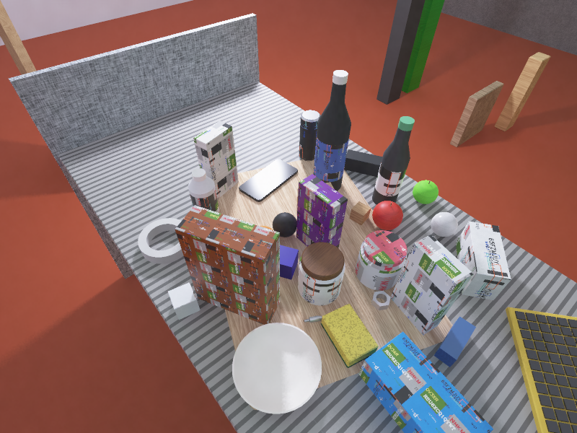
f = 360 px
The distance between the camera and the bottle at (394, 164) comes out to 79.9 centimetres.
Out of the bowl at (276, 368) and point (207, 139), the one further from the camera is point (207, 139).
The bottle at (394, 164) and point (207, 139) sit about 41.5 centimetres from each other.
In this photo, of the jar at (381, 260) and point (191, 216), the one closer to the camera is point (191, 216).
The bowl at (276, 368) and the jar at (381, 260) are 27.0 centimetres apart.
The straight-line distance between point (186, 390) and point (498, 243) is 103.5 centimetres.
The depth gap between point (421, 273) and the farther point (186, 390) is 58.7 centimetres.
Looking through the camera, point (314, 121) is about 92.1 centimetres away.
